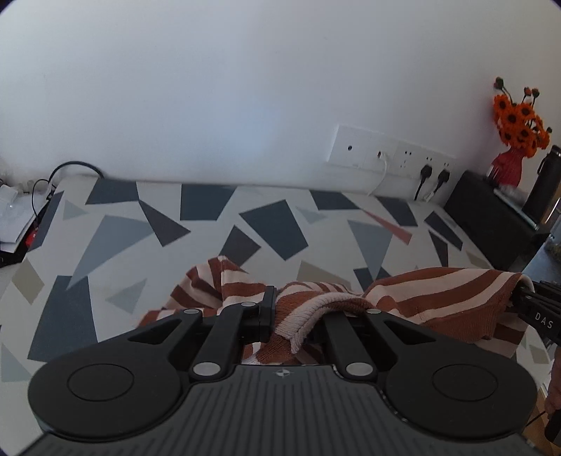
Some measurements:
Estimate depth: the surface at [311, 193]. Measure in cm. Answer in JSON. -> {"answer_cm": 56.5}
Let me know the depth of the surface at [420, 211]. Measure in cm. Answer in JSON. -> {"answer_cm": 63.5}
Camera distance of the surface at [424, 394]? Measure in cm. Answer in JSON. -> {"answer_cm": 4.5}
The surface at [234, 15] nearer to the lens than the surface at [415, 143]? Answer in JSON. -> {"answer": true}
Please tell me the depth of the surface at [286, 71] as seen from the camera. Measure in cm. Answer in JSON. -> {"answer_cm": 41.1}
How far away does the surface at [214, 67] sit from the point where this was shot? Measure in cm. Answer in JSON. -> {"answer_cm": 37.9}
